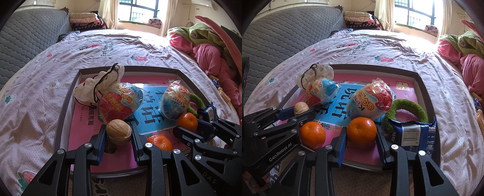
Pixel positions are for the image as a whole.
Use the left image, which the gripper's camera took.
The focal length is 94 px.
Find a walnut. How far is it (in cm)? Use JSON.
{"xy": [118, 131], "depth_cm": 9.8}
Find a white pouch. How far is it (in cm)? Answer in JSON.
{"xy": [98, 89], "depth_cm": 12.9}
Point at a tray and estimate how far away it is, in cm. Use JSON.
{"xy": [63, 114], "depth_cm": 12.7}
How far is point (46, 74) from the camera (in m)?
0.230
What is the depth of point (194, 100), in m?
0.170
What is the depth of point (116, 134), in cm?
9.7
